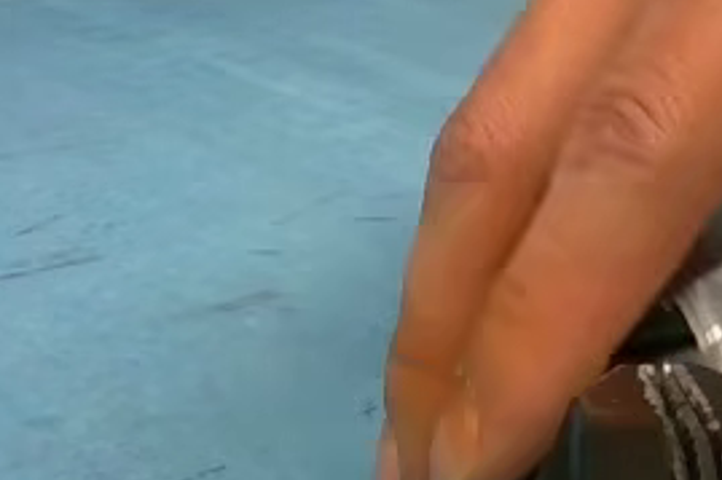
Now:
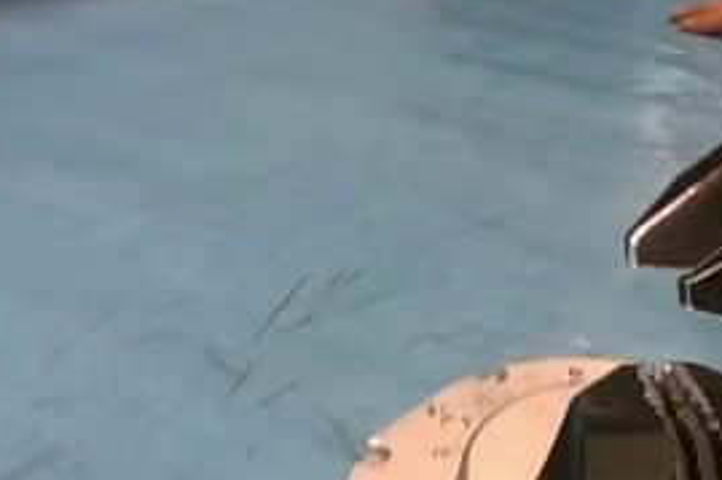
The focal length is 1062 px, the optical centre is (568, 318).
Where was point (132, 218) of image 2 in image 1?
[371, 122]
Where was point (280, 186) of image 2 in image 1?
hidden
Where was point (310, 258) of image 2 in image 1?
hidden
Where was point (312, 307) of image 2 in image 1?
hidden
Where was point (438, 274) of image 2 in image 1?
hidden
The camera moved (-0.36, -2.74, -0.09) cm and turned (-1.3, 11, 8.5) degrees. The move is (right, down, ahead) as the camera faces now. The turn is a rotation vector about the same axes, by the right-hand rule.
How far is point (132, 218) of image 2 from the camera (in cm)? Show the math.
In image 1: (371, 122)
Lens distortion: small
Corrected for the turn = (371, 122) rotated by (1.3, -11, -8.5) degrees = (118, 134)
Disparity in y = 134 - 218 = -84 px
Pixels from centre = 134 - 318 = -184 px
Depth = (focal length × move down - pixels from centre × move ahead) / disparity = (1062 × (-2.74) - (-184) × (-0.09)) / (-84) = (-2909.88 - 16.56) / (-84) = -2926.44 / (-84) = 34.8 cm
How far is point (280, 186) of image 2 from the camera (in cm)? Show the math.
In image 1: hidden, so can't triangulate
Depth by eye ≈ 38.8 cm
